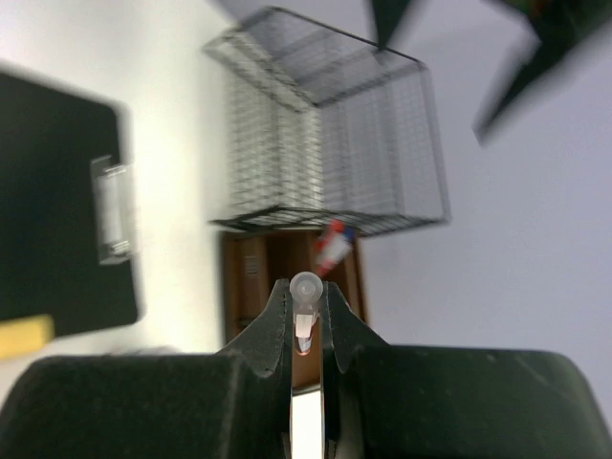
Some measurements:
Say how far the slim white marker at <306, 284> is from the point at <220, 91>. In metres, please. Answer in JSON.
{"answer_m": 0.47}
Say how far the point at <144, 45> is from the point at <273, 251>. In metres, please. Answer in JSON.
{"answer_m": 0.28}
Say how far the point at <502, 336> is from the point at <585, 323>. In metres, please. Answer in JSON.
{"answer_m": 0.10}
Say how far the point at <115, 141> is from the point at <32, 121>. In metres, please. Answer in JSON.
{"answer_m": 0.07}
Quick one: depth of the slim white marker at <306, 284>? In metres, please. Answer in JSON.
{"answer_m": 0.13}
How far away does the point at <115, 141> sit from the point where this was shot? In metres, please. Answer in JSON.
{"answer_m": 0.37}
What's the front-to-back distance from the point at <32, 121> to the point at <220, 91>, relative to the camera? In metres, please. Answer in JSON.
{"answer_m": 0.22}
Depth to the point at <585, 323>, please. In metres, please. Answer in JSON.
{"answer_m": 0.46}
